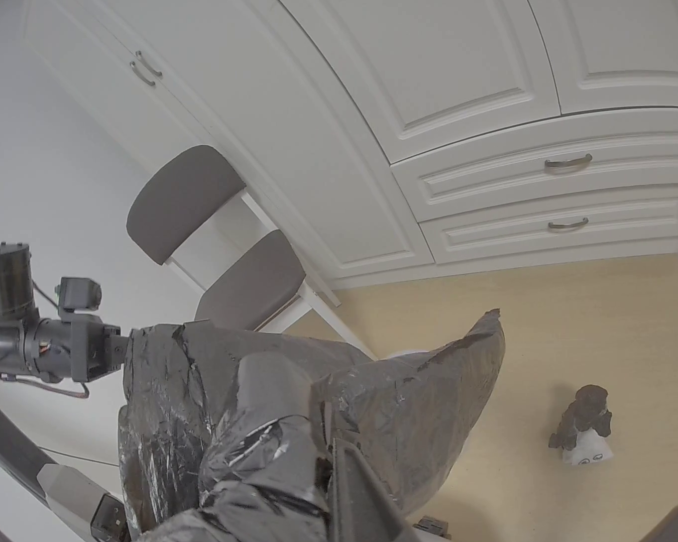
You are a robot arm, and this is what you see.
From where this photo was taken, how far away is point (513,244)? 26 in
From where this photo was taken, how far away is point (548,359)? 20 in
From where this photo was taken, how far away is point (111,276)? 32 in
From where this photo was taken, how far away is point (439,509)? 16 in
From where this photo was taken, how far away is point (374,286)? 41 in
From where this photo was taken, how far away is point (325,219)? 33 in
